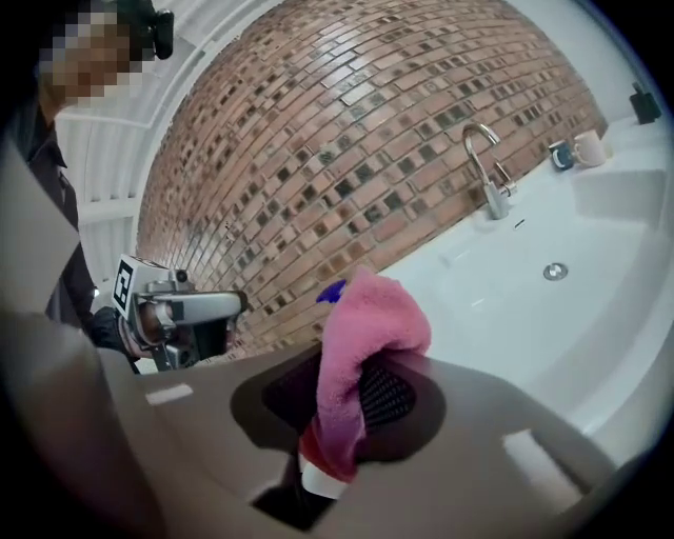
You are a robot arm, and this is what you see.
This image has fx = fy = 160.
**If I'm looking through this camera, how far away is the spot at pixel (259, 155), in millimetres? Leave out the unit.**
502

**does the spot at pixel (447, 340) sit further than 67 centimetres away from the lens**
no

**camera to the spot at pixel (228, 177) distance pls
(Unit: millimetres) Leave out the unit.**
559

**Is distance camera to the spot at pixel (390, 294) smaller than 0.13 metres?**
yes

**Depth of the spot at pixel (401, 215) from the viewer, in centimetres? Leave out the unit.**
45.9

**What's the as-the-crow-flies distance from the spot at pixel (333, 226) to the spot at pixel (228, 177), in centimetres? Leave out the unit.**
53.2

